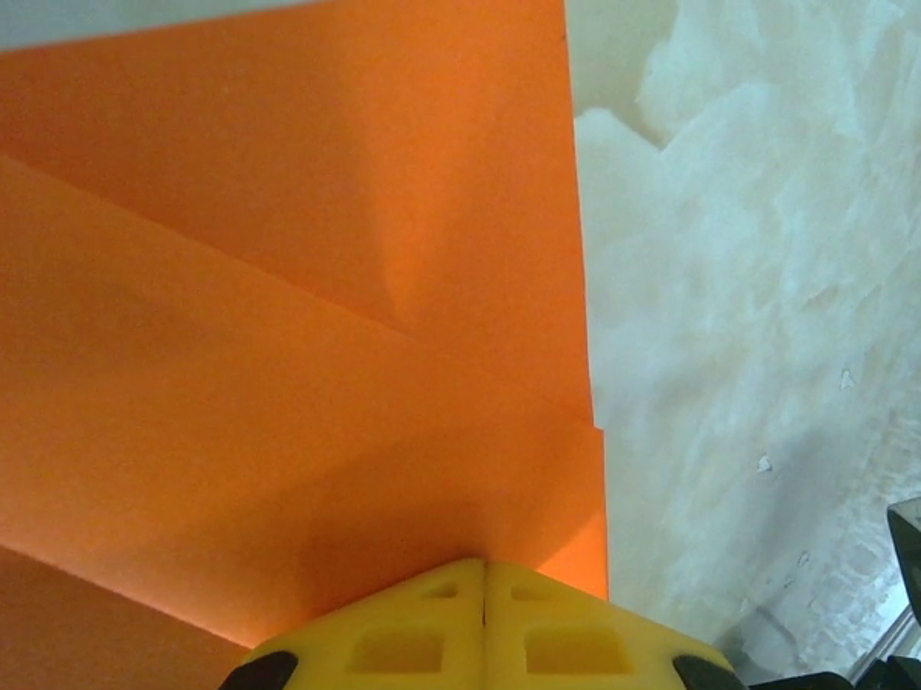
| hand lateral shift for the orange sheet at pixel 239,455 | 25 mm left |
| range to the orange sheet at pixel 239,455 | 61 mm |
| vertical end effector jog to the orange sheet at pixel 239,455 in wrist frame | 37 mm up |
